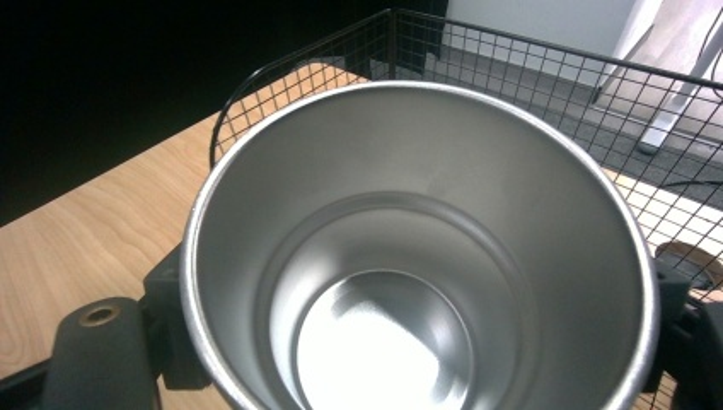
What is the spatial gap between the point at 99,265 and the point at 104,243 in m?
0.028

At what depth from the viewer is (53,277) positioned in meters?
0.348

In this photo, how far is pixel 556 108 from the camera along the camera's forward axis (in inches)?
61.17

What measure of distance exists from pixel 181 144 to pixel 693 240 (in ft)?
1.854

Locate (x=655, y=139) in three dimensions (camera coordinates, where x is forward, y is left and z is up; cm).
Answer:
(135.8, -108.9, 24.1)

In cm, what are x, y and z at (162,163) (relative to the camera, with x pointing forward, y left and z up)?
(45.7, 24.5, 5.1)

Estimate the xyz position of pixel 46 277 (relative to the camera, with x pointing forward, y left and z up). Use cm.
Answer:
(34.8, 29.7, -6.9)

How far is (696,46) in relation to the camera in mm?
1782

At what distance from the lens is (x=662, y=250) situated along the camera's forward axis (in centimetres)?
32.3

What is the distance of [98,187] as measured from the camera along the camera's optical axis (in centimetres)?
43.5

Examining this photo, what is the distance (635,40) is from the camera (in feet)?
5.597

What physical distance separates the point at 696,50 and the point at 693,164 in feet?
2.936

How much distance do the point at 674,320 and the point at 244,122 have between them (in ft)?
1.684

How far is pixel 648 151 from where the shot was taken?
132.9 centimetres

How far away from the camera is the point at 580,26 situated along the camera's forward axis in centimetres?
158.5

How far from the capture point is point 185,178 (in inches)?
17.13

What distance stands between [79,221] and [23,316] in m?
0.112
